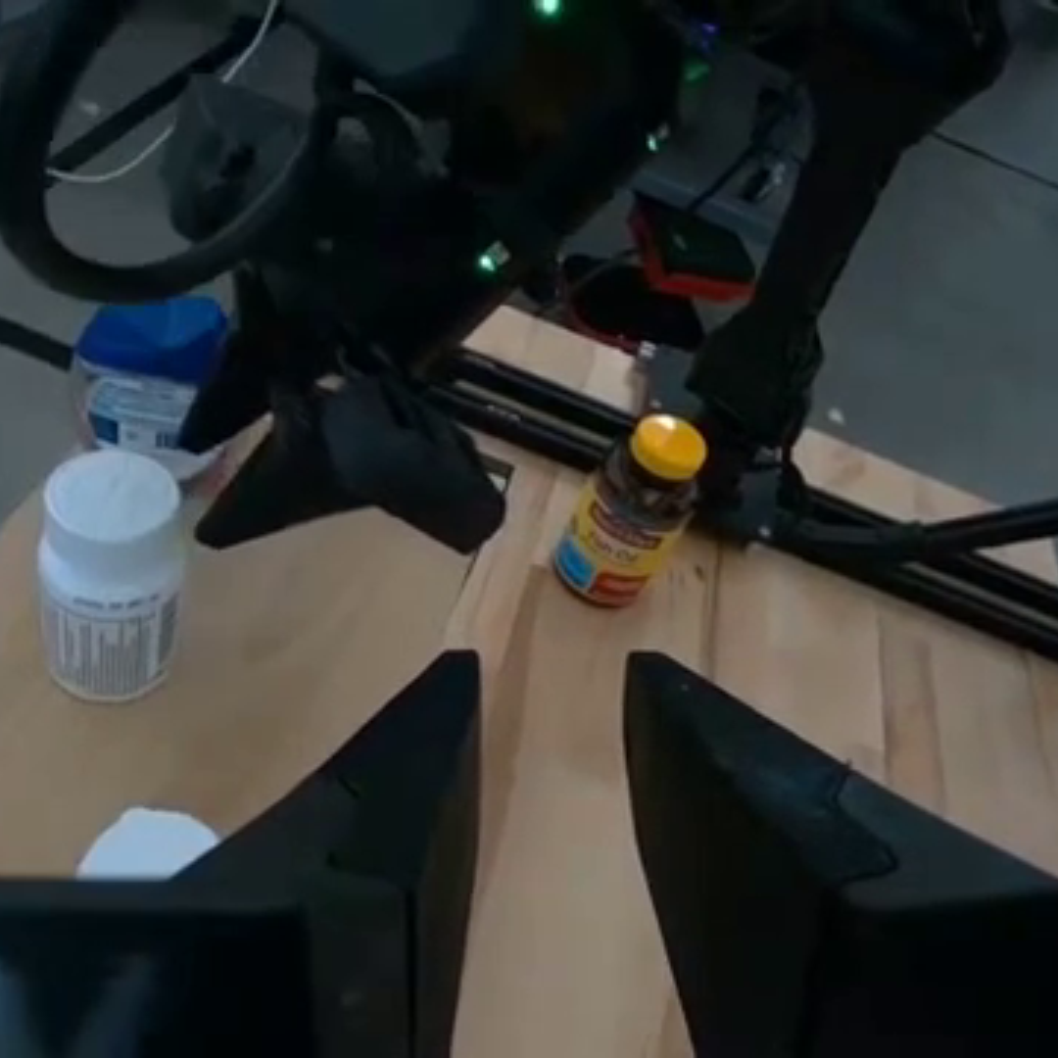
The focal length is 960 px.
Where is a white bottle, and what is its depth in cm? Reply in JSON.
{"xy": [110, 556], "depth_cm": 32.2}
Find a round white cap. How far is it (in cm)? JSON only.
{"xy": [151, 841], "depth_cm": 25.6}
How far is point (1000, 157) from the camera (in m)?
4.473
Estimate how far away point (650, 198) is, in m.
2.396
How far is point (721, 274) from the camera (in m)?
2.282
